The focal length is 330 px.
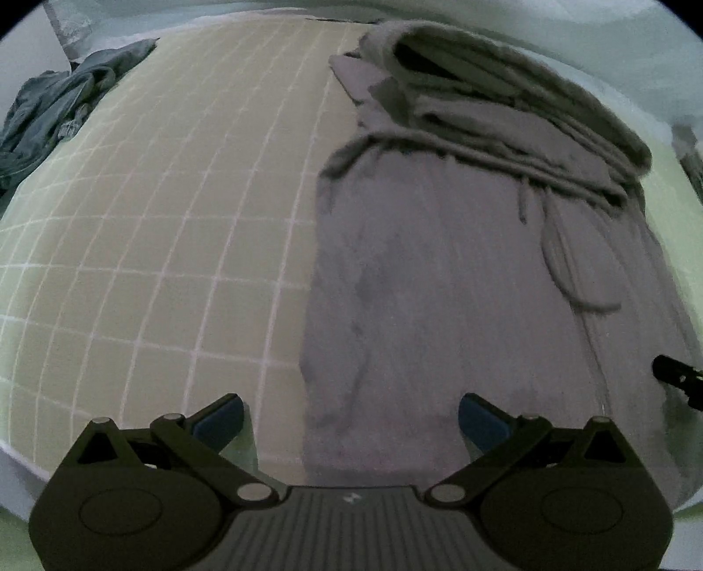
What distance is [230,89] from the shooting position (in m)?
0.288

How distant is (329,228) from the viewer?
18.5 centimetres

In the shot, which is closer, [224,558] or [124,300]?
[224,558]

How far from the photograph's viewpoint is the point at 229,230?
0.617 ft

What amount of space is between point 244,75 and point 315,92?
4.34 inches

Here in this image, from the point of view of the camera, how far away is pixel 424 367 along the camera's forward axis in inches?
5.90

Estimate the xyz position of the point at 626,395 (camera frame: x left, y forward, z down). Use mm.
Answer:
(-173, 149, 48)

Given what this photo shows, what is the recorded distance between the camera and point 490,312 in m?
0.167

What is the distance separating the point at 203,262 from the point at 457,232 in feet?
0.503

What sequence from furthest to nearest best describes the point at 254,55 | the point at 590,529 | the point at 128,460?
the point at 254,55 → the point at 128,460 → the point at 590,529

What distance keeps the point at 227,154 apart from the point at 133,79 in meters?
0.338

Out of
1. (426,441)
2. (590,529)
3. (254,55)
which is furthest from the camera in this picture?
(254,55)

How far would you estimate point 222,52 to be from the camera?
0.332 m

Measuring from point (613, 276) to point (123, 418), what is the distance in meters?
0.335

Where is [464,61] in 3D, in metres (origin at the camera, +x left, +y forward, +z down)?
(-0.087, 0.185, -0.201)

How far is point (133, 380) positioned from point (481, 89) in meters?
0.324

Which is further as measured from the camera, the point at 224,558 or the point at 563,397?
the point at 563,397

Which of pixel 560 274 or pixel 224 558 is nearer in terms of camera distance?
pixel 224 558

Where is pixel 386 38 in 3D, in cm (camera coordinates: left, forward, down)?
(-2.4, 16.2, -19.1)

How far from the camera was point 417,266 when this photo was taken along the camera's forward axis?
0.575 feet

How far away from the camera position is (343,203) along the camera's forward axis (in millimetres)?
193

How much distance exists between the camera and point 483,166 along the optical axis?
0.219m

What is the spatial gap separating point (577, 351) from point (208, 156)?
295 mm
